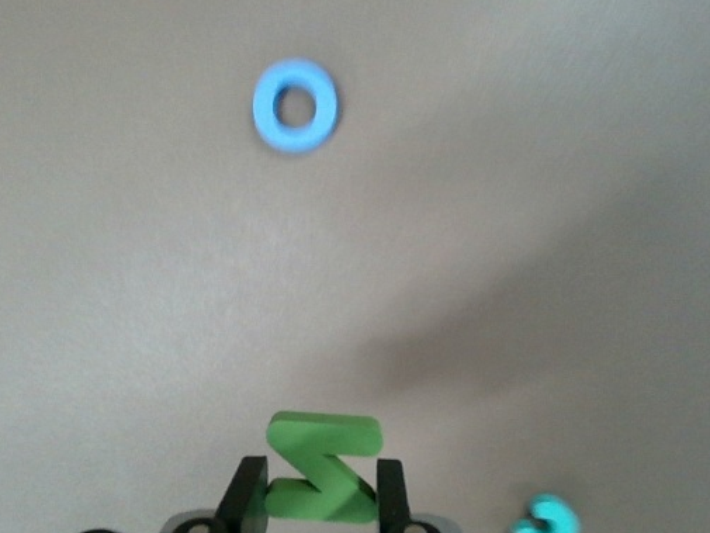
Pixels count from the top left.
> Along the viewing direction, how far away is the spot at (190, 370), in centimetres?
22.3
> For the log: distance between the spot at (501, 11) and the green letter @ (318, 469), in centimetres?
17.3
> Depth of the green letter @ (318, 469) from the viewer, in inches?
5.8
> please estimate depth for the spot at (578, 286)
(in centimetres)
21.1
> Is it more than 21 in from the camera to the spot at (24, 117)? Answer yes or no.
No
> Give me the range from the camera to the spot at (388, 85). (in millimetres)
210
